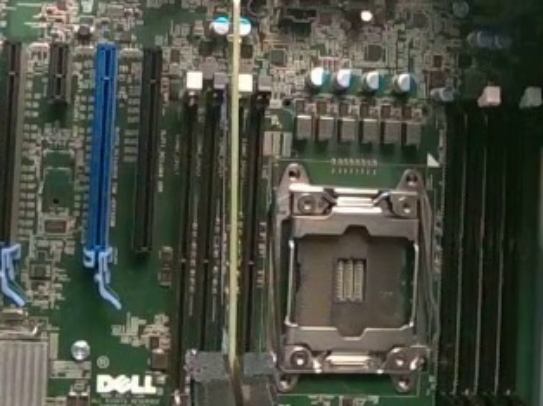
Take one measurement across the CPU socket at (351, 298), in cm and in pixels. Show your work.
Real size ≈ 8.4 cm
Edge pixels: (351, 189), (351, 372)
Size in pixels = 372 - 189 = 183 px
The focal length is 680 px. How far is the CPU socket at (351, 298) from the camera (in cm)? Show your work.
Depth = focal length * real size / size in pixels = 680 * 8.4 / 183 = 31.2 cm
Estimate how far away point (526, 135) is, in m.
0.325
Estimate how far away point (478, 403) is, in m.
0.310
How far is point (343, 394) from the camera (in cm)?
31.5
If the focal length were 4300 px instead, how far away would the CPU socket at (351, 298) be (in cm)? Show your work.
Depth = focal length * real size / size in pixels = 4300 * 8.4 / 183 = 197.4 cm
